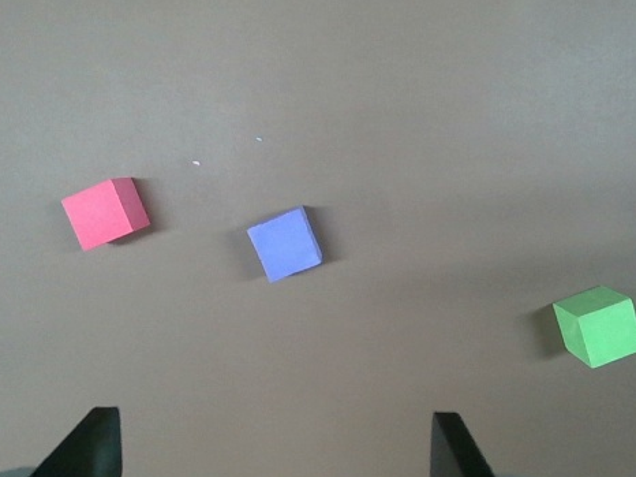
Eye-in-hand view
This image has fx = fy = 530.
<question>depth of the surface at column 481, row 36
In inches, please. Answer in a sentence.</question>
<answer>From where the picture was taken, the surface at column 481, row 36 is about 22.9 inches away.</answer>
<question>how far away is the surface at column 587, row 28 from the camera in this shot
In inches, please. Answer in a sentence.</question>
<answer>The distance from the camera to the surface at column 587, row 28 is 22.8 inches.</answer>
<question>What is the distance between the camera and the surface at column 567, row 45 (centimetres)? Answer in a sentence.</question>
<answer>The estimated depth of the surface at column 567, row 45 from the camera is 58.3 centimetres.</answer>
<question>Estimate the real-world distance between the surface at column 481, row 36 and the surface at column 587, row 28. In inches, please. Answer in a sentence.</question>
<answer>The segment joining the surface at column 481, row 36 and the surface at column 587, row 28 has a length of 4.6 inches.</answer>
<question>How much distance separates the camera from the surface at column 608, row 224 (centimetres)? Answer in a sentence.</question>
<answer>The surface at column 608, row 224 is at a depth of 60.9 centimetres.</answer>
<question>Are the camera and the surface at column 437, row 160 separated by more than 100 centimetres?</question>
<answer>No</answer>
